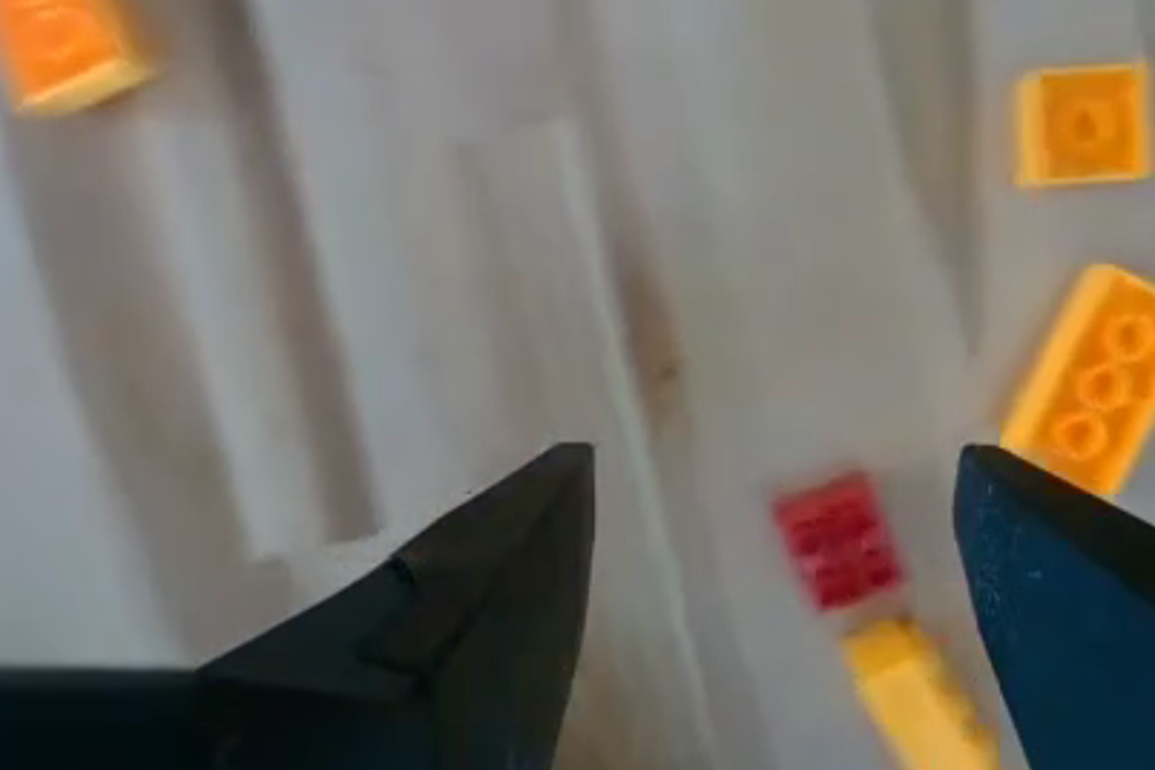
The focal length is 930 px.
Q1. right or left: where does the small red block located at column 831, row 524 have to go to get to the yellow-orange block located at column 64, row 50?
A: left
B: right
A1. A

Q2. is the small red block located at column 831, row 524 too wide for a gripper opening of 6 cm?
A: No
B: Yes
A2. A

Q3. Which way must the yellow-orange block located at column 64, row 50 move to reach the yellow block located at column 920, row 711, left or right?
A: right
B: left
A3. A

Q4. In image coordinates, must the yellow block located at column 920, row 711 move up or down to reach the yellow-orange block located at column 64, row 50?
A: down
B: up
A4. B

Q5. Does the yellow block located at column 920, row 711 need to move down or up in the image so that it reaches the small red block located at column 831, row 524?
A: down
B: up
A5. B

